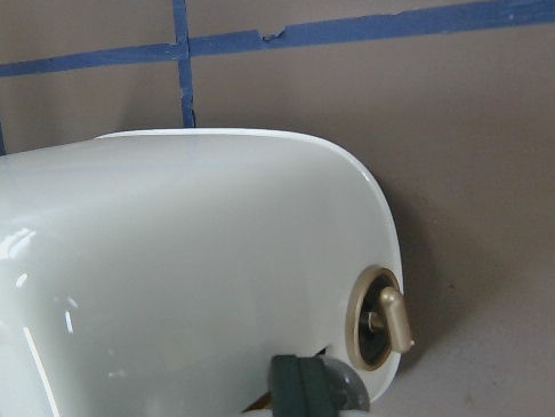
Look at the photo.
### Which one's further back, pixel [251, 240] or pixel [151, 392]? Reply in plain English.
It's pixel [251, 240].

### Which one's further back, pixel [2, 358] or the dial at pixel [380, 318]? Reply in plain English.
It's the dial at pixel [380, 318].

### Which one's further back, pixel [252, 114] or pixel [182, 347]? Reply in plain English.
It's pixel [252, 114].

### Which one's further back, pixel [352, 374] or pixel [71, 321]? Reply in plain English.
It's pixel [352, 374].

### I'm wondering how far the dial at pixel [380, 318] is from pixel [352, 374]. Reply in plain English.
Looks like 1.8 inches.

